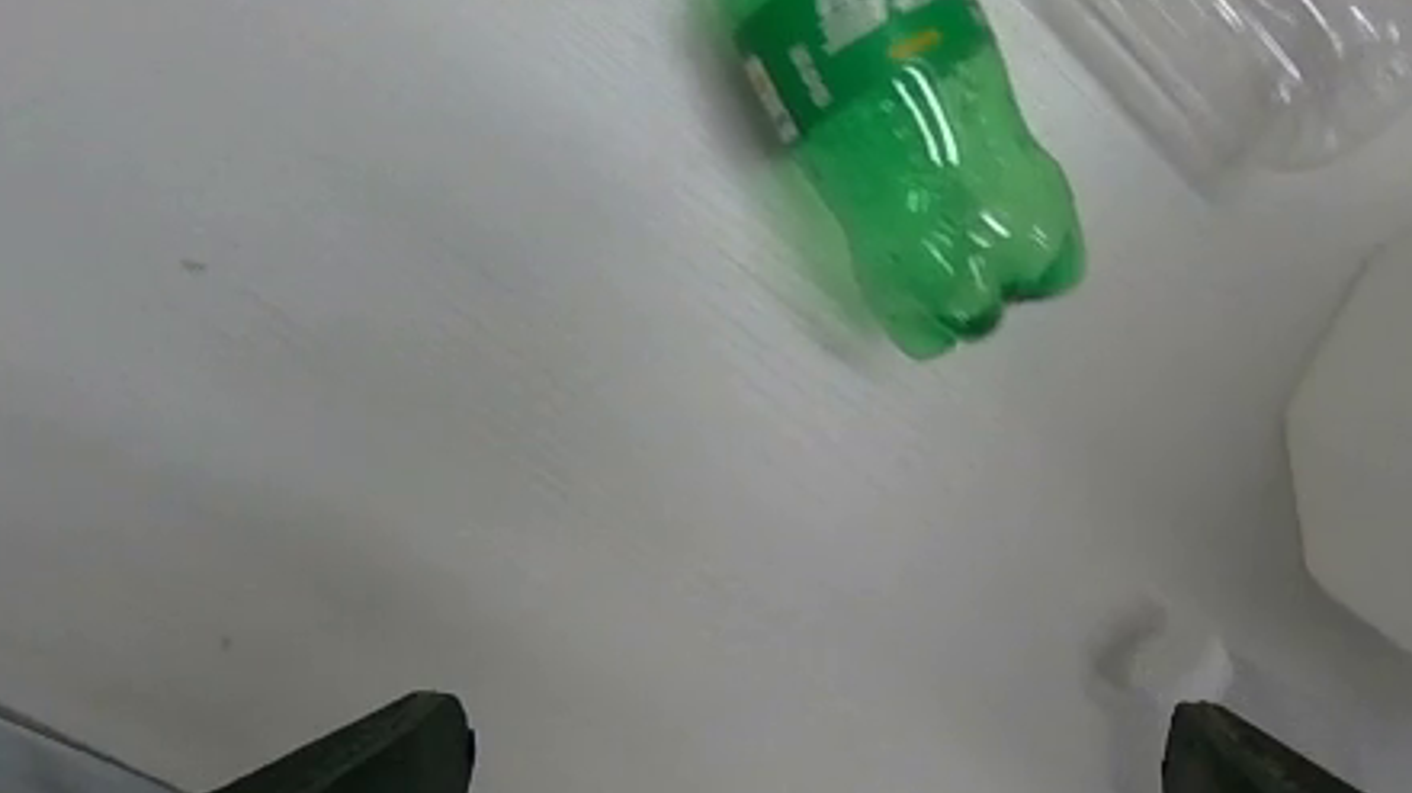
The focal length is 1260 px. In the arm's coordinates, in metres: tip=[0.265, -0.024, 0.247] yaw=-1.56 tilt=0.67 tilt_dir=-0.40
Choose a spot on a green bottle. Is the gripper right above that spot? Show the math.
Green bottle: pixel (868, 49)
Spot straight below the gripper: (596, 423)
Offset right in the picture ≈ 0.064 m
Offset up in the picture ≈ 0.097 m
Picture right, in the arm's axes = (cos(yaw), sin(yaw)) = (cos(-1.56), sin(-1.56)) = (0.011, -1.000)
Picture up, in the arm's axes = (-sin(yaw), cos(yaw)) = (1.000, 0.011)
Move = offset right × picture right + offset up × picture up = 0.064 × (0.011, -1.000) + 0.097 × (1.000, 0.011) = (0.098, -0.063) m
Target = tip + move = (0.265, -0.024) + (0.098, -0.063) = (0.363, -0.087) m
Length of the move = √(0.098² + (-0.063)²) = 0.117 m
Lined up (within 0.02 m)? 0.117 ≥ 0.02, so no
